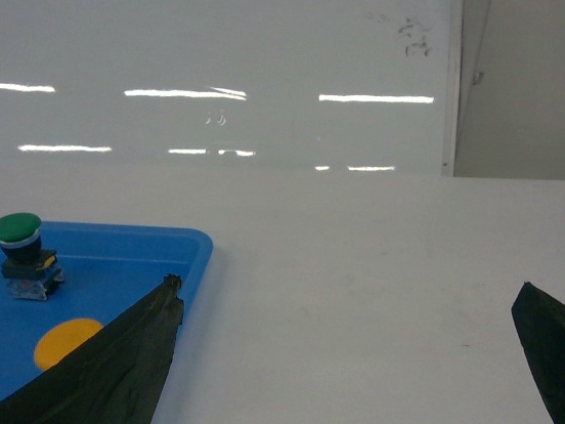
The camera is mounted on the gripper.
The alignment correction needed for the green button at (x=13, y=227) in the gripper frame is 0.265 m to the left and 0.120 m down.
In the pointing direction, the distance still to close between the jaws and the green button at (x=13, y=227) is 0.210 m.
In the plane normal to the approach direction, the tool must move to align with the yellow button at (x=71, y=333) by 0.164 m to the left and 0.131 m down.
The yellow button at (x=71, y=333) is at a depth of 0.262 m.
